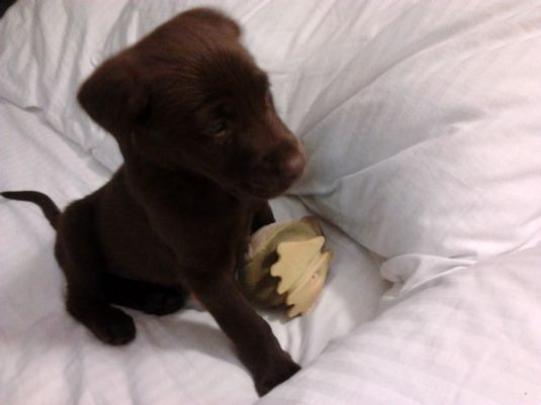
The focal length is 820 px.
**Set the gripper width for the green and tan toy @ 285,266: how wide is it?**
about 7.0 cm

**How far back from the lens is the green and tan toy @ 285,266?**
about 53.5 cm

